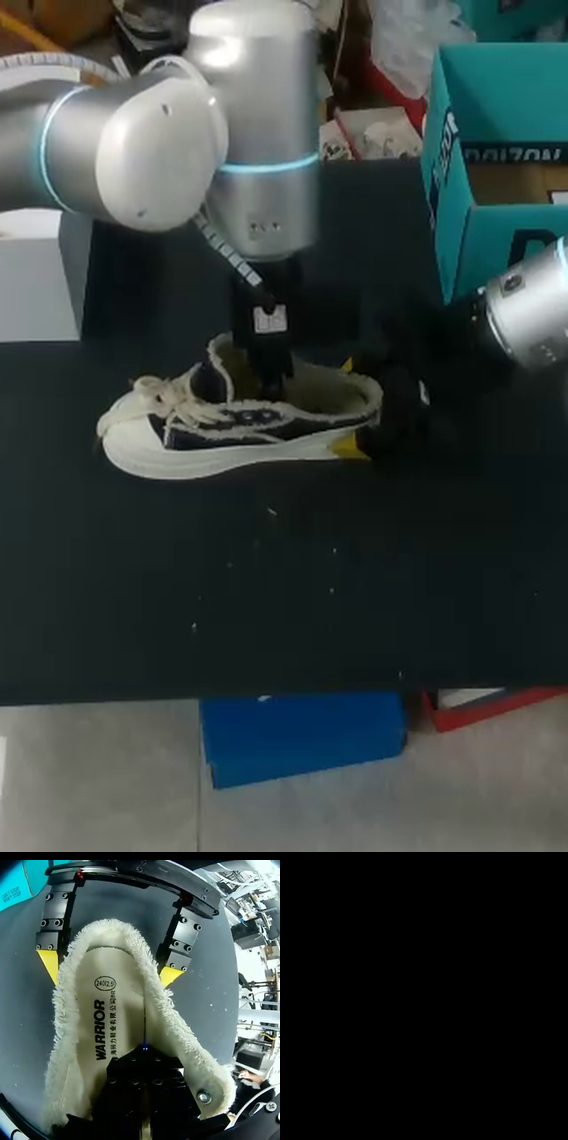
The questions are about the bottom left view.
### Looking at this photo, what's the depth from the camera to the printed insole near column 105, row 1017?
~9.4 cm

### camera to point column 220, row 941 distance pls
~19.5 cm

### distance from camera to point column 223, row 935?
~20.4 cm

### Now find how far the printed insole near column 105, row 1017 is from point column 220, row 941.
~25.7 cm

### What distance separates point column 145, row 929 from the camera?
~13.2 cm

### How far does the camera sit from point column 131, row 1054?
~8.8 cm

